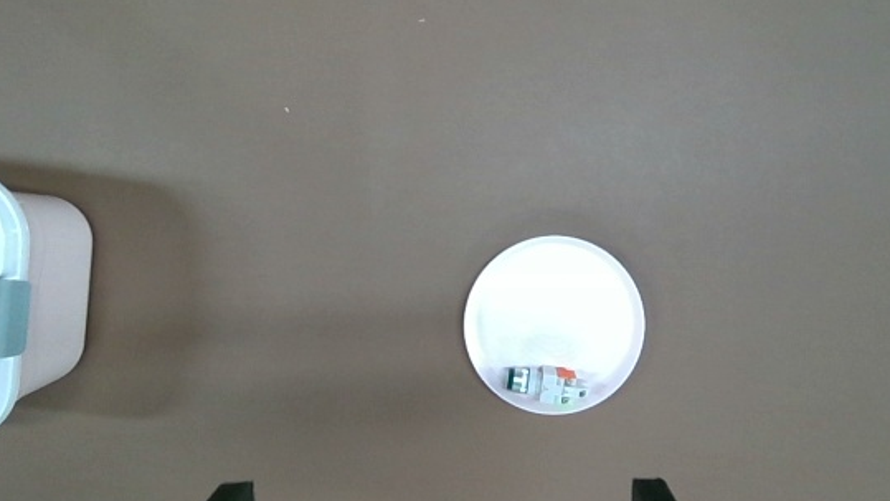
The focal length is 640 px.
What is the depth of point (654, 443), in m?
0.679
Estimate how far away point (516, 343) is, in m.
0.673
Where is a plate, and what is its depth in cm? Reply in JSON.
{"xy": [553, 303], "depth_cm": 66.9}
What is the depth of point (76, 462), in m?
0.698
